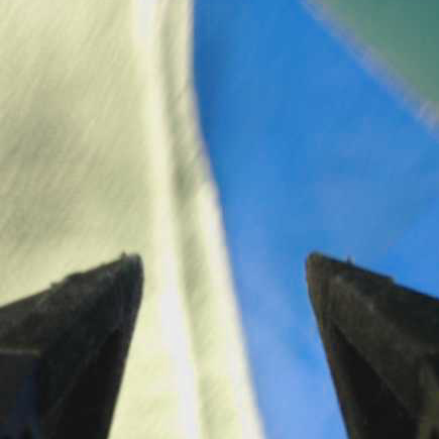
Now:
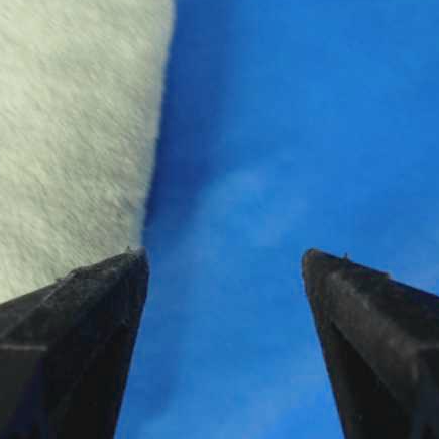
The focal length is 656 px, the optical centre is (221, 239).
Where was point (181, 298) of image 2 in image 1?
out of view
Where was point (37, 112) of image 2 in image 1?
out of view
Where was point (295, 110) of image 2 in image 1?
out of view
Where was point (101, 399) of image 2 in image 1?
on the gripper
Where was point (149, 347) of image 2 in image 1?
out of view
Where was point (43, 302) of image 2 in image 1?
on the gripper
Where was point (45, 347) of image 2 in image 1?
on the gripper
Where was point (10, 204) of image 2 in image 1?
out of view
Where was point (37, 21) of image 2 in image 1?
out of view
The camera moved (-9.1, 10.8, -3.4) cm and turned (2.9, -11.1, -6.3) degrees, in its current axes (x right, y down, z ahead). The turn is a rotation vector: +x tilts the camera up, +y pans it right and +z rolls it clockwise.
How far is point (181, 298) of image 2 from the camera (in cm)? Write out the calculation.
Match in image 1: out of view, so can't triangulate
Depth by eye ≈ 30.2 cm
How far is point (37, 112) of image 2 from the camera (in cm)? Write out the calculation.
Match in image 1: out of view, so can't triangulate
Depth by eye ≈ 28.8 cm
